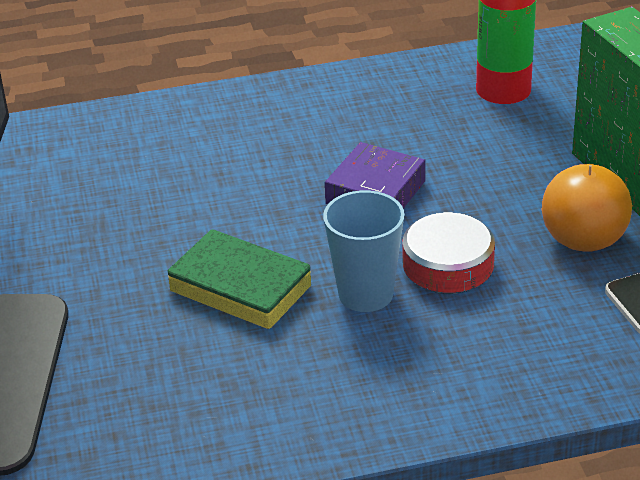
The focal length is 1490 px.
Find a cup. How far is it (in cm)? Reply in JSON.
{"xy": [368, 256], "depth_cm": 130.2}
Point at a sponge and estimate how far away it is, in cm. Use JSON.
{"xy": [240, 278], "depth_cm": 135.8}
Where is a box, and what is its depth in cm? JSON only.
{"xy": [377, 174], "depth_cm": 147.1}
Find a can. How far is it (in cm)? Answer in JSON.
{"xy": [448, 253], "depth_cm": 135.9}
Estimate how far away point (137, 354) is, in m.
1.321
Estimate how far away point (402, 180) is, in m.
1.461
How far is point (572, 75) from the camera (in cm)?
165.0
